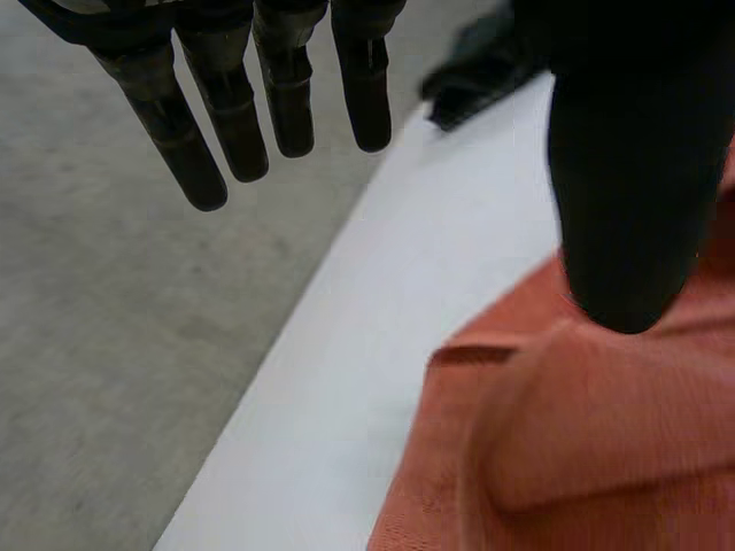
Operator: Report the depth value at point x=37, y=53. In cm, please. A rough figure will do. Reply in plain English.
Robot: The range from the camera to point x=37, y=53 is 57 cm.
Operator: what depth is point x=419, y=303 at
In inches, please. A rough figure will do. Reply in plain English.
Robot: In camera coordinates, point x=419, y=303 has a depth of 16 in.
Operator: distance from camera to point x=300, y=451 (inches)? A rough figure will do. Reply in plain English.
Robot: The depth of point x=300, y=451 is 16 in.
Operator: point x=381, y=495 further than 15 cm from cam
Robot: yep
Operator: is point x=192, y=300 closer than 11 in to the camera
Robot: nope
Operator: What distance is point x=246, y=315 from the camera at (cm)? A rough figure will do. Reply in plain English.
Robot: Relative to the camera, point x=246, y=315 sits at a depth of 66 cm.
